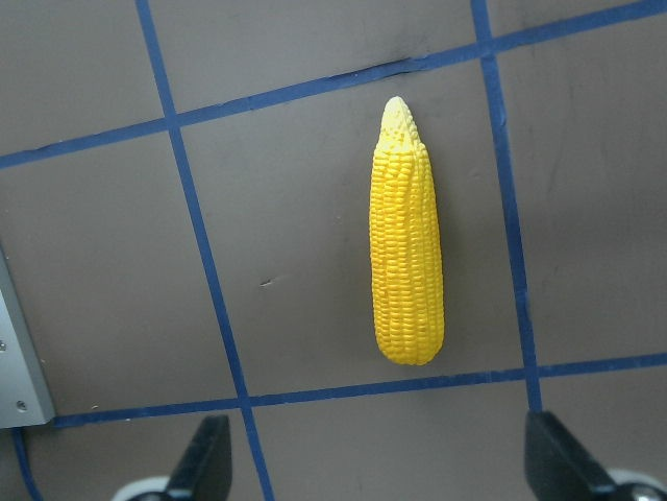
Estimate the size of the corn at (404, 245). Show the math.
Real size ≈ 18.3 cm
Opposite edges: (397, 97), (411, 365)
Size in the image = √((411 − 397)² + (365 − 97)²) = 268 px
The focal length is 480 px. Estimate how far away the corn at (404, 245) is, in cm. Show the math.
Depth = focal length × real size ÷ size in the image = 480 × 18.3 ÷ 268 = 32.8 cm
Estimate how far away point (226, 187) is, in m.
0.378
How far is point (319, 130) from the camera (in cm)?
35.7
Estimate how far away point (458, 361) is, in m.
0.379
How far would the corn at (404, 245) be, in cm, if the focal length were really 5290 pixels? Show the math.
Depth = focal length × real size ÷ size in the image = 5290 × 18.3 ÷ 268 = 361.2 cm
